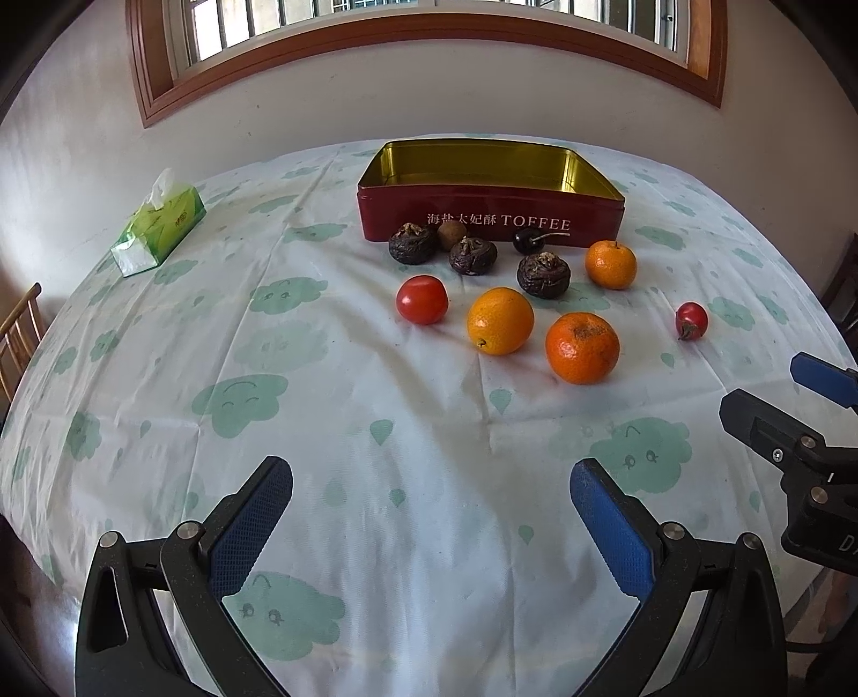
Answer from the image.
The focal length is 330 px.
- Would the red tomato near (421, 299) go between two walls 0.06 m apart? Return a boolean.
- True
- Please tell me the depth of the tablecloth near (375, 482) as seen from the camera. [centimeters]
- 14.5 cm
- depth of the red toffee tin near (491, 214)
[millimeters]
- 243 mm
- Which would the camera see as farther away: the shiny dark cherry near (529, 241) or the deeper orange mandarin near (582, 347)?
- The shiny dark cherry
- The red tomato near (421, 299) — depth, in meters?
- 0.190 m
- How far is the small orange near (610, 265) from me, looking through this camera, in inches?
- 8.2 in
